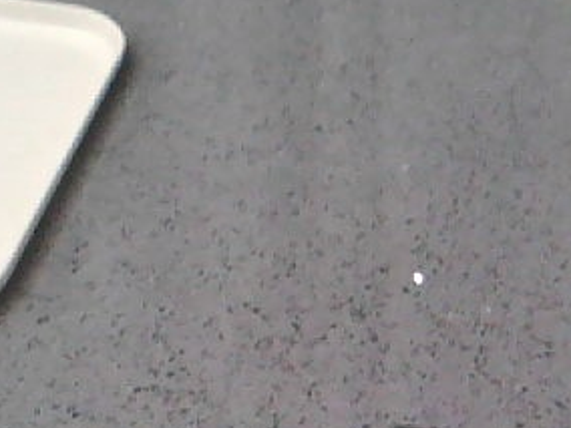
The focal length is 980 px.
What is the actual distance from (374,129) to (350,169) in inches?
1.31

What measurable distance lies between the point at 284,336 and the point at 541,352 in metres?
0.10

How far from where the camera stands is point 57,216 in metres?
0.43

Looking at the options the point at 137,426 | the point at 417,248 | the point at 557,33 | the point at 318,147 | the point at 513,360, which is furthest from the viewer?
the point at 557,33

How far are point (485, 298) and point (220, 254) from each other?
111 millimetres

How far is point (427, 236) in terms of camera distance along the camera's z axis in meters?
0.42

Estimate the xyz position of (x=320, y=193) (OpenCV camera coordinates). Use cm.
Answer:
(1.6, -0.9, 44.1)

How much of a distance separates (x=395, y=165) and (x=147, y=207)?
0.376 ft

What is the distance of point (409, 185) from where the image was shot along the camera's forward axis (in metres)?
0.45

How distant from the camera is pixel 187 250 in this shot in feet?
1.36

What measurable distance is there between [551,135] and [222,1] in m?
0.20

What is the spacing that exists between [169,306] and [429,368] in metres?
0.10

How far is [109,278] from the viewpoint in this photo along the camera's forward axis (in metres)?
0.40

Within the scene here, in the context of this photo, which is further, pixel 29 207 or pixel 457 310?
pixel 29 207

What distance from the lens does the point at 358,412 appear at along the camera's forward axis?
35.3cm

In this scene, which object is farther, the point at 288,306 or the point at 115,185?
the point at 115,185

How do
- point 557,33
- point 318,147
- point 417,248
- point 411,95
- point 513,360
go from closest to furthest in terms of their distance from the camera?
1. point 513,360
2. point 417,248
3. point 318,147
4. point 411,95
5. point 557,33

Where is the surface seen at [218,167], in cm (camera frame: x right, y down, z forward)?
(-3.0, -2.1, 45.3)

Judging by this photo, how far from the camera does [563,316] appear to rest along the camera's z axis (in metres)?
0.39

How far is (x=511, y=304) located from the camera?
39.3 centimetres

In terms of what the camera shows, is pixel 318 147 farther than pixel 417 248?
Yes

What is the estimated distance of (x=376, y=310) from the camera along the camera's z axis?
15.36 inches

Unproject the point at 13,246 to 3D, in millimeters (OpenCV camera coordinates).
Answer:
(-105, 13, 396)
